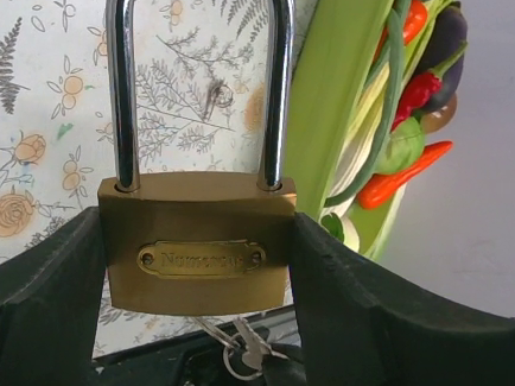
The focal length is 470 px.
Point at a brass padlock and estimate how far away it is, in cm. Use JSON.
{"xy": [196, 242], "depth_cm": 13.7}
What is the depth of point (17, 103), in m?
0.25
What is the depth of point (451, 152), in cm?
71.3
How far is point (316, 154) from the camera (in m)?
0.43
